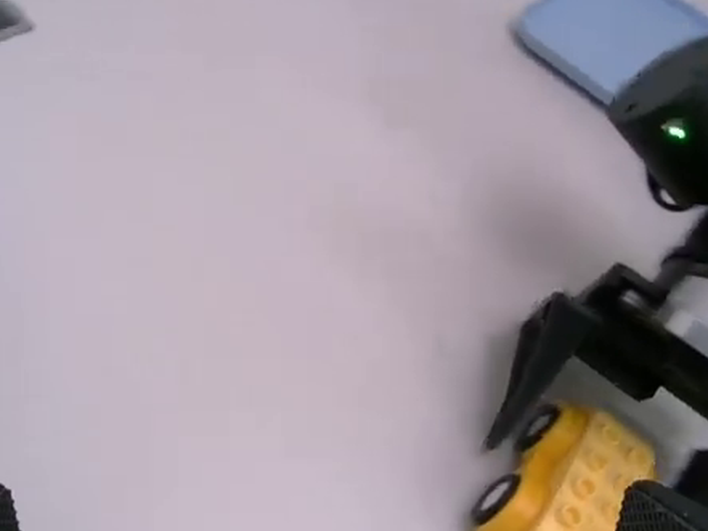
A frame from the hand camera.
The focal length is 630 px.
(1) Estimate the camera's range to pixel x=622, y=312.
Solution: about 29.4 cm
(2) What's the 3D distance the car at x=567, y=517 to pixel x=622, y=312?
Solution: about 9.8 cm
(3) Camera distance of the car at x=567, y=517?
Solution: about 25.2 cm
(4) How far away does pixel x=297, y=408 sit from the point where this was shot?
Solution: about 28.3 cm
(5) Which one is farther, camera-wise: pixel x=642, y=28 or pixel x=403, y=199?
Solution: pixel x=642, y=28
(6) Work out how far pixel x=215, y=353 is from the camera's viewpoint.
Solution: about 28.3 cm
(7) What's the as-the-crow-flies distance from pixel x=642, y=28 to pixel x=553, y=480?
Solution: about 53.1 cm
